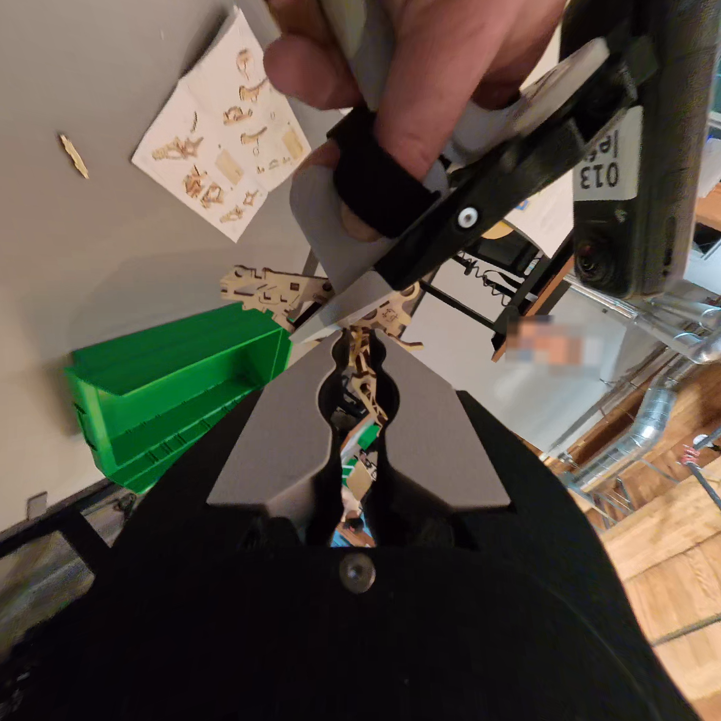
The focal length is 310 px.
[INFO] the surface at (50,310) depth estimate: 31.3 cm.
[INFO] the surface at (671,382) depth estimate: 283.3 cm.
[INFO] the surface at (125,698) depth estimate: 3.8 cm.
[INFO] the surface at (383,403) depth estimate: 10.7 cm.
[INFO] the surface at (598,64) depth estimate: 9.2 cm.
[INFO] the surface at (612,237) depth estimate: 13.4 cm.
